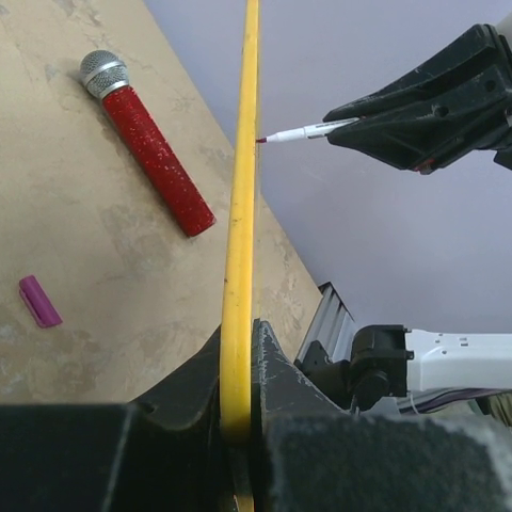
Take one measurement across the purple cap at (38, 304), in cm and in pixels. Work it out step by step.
Physical size ≈ 4.1 cm
Edge pixels: (23, 279), (52, 326)
Size in pixels = √((52 − 23)² + (326 − 279)²) = 55 px
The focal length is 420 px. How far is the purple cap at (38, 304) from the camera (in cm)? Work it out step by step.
Distance = focal length × physical size / size in pixels = 420 × 4.1 / 55 = 31.3 cm
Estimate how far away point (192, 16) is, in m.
0.714
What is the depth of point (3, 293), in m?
0.292
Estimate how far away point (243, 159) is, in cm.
11.7
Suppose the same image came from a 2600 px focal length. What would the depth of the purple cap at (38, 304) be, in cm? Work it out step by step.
Distance = focal length × physical size / size in pixels = 2600 × 4.1 / 55 = 193.8 cm
